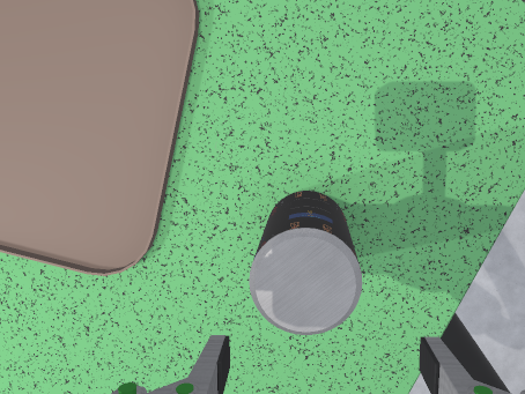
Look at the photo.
The can is at a depth of 266 mm.
Aligning the claw with the tray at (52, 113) in the gripper's frame takes 206 mm left and 81 mm up.
The image puts the tray at a depth of 376 mm.
Horizontally, the spot at (246, 245) is offset from the gripper to the left.
